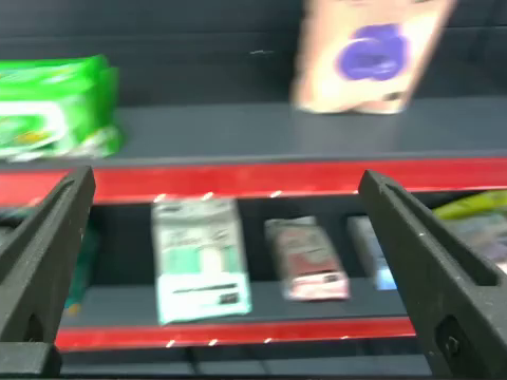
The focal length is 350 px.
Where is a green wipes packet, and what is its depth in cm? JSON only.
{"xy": [12, 110], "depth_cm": 38.2}
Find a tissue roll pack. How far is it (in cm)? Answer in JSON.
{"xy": [369, 37], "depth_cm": 41.1}
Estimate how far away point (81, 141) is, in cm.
41.1
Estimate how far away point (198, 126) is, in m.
0.468
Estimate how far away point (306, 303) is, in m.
0.708
